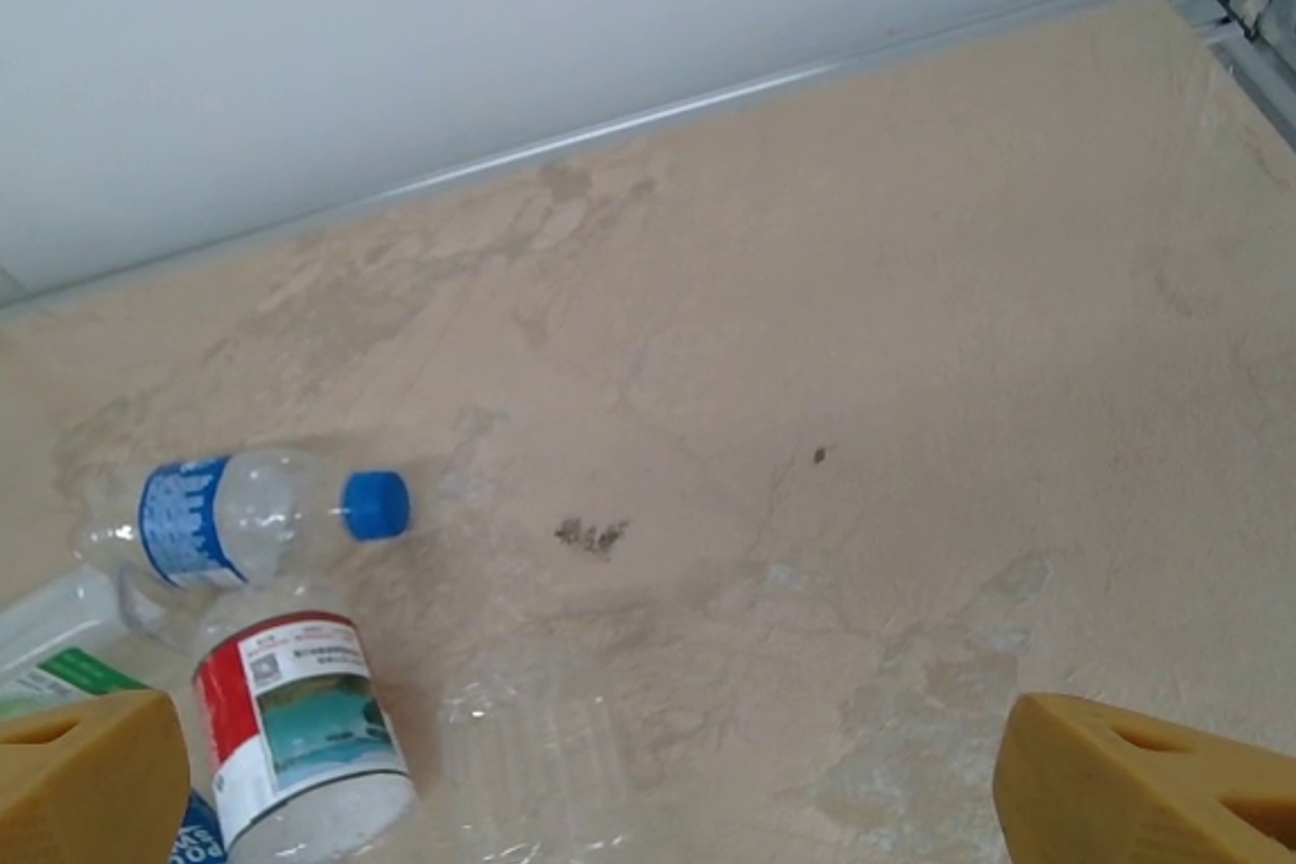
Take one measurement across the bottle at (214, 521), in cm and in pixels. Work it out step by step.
Actual span ≈ 15.4 cm
Opposite edges: (74, 540), (408, 497)
Apparent span = sqrt((408 - 74)^2 + (540 - 497)^2) = 337 px
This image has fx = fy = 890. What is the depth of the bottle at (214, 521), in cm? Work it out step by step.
Distance from the camera = focal length * actual span / apparent span = 890 * 15.4 / 337 = 40.7 cm
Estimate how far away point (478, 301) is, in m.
0.491
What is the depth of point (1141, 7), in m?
0.462
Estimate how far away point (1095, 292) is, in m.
0.367
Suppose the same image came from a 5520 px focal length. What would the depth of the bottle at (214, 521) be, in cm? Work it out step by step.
Distance from the camera = focal length * actual span / apparent span = 5520 * 15.4 / 337 = 252.2 cm
